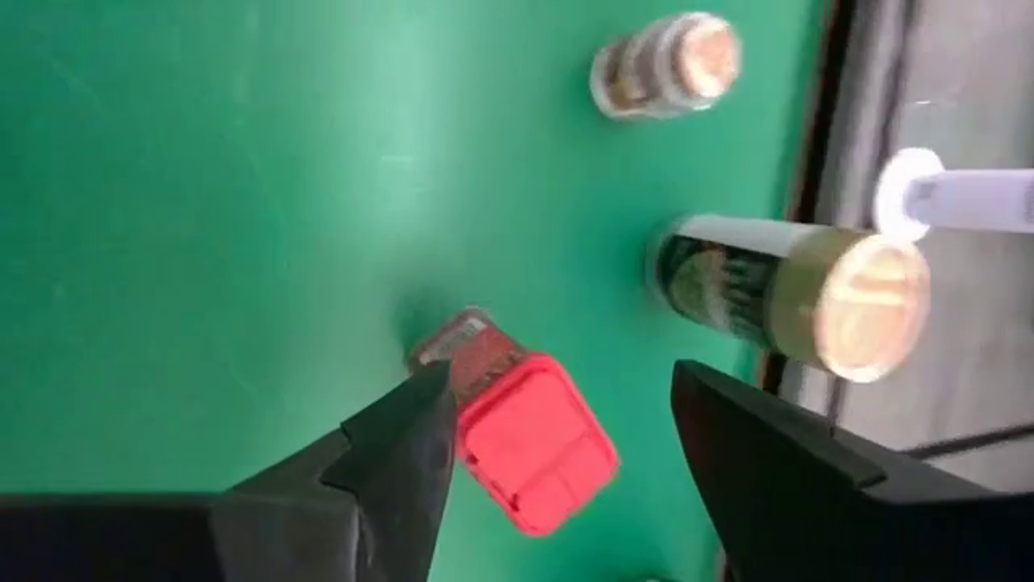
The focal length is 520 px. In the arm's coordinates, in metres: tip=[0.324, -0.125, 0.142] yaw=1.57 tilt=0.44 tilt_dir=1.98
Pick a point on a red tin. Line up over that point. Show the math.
Red tin: at (521, 422)
Going straight down, the gripper lands at: (420, 278)
Offset right in the image ~ 0.017 m
Offset up in the image ~ -0.041 m
Image right, in the arm's axes = (cos(yaw), sin(yaw)) = (cos(1.57), sin(1.57)) = (0.001, 1.000)
Image up, in the arm's axes = (-sin(yaw), cos(yaw)) = (-1.000, 0.001)
Move = offset right * image right + offset up * image up = 0.017 * (0.001, 1.000) + (-0.041) * (-1.000, 0.001) = (0.041, 0.017) m
New position = tip + move = (0.324, -0.125) + (0.041, 0.017) = (0.365, -0.108) m
Length of the move = sqrt(0.041**2 + 0.017**2) = 0.044 m
Already lined up (within 0.02 m)? 0.044 >= 0.02, so no
